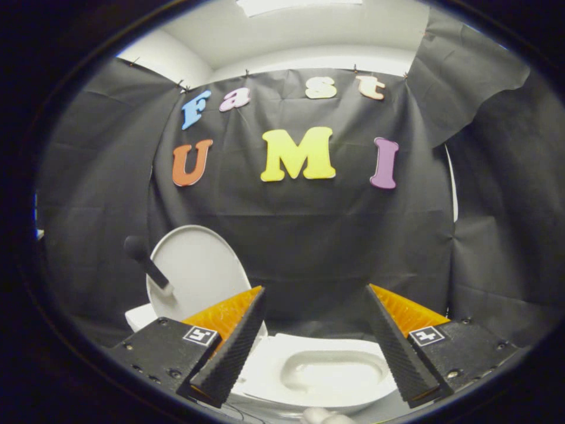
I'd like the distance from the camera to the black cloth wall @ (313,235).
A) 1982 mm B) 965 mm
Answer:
B
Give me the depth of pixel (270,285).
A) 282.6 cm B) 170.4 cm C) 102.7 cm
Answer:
C
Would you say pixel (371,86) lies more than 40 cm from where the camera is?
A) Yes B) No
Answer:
A
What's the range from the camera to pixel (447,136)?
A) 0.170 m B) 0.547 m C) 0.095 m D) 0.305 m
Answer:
B
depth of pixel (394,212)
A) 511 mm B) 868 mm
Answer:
B
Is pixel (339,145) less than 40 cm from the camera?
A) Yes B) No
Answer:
B
